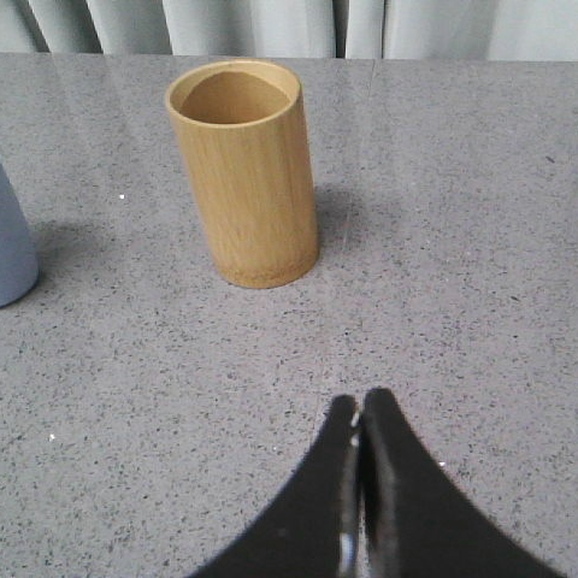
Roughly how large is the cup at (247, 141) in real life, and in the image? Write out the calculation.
Physical size ≈ 14.8 cm
Edge pixels: (223, 62), (290, 281)
Apparent size = √((290 − 223)² + (281 − 62)²) = 229 px
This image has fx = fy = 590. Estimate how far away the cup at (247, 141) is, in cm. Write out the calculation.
Depth = focal length × physical size / apparent size = 590 × 14.8 / 229 = 38.1 cm
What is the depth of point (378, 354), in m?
0.371
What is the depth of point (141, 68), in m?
0.658
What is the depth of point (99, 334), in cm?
38.8
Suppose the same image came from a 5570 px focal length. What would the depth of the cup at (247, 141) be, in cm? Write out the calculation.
Depth = focal length × physical size / apparent size = 5570 × 14.8 / 229 = 360.0 cm
